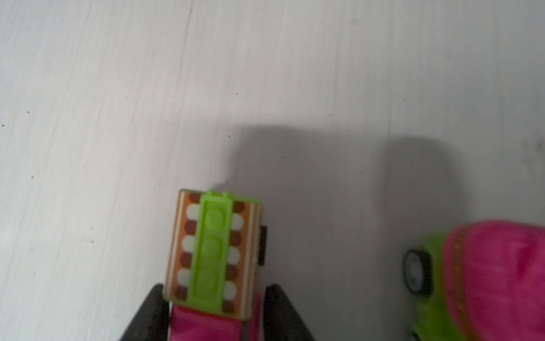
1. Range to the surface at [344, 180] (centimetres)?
11.3 centimetres.
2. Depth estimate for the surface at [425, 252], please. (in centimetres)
10.0 centimetres.
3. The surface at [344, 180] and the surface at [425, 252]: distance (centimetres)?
3.1 centimetres.
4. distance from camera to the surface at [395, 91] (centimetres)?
11.9 centimetres.
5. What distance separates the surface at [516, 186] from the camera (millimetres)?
115 millimetres.
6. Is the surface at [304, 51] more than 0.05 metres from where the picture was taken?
Yes.
